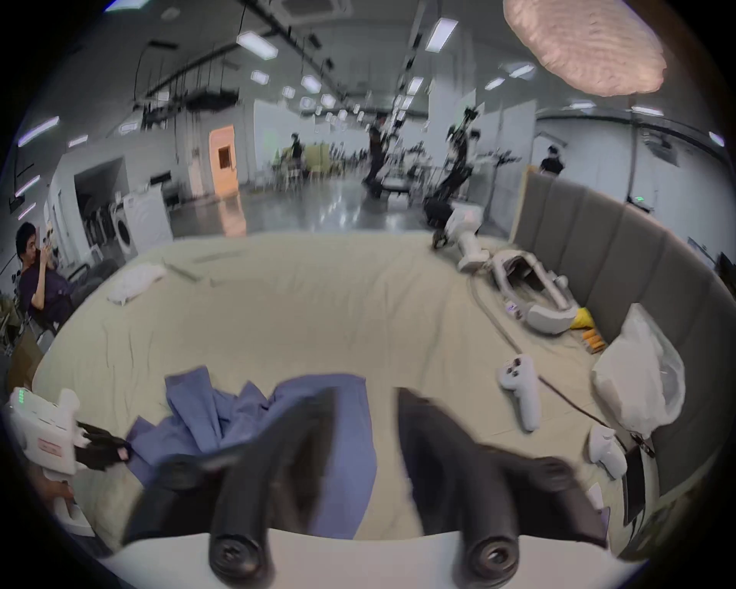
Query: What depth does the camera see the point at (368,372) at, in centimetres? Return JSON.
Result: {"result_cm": 32.8}
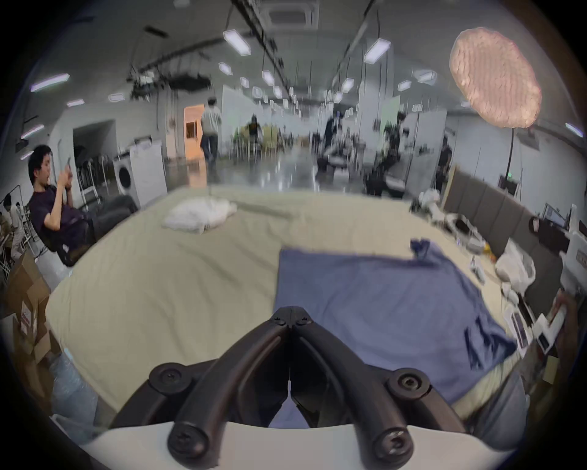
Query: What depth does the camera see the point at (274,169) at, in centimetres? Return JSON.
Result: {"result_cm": 381.7}
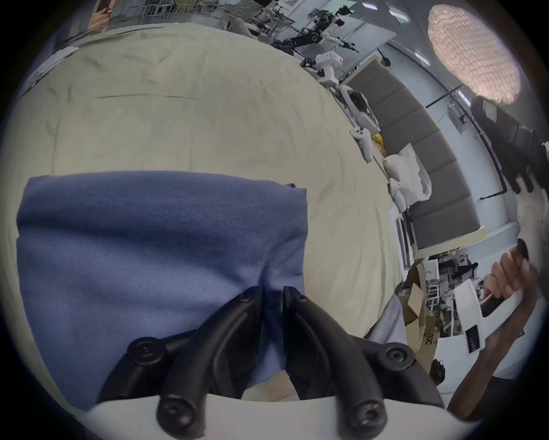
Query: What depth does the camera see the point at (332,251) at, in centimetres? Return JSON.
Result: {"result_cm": 19.8}
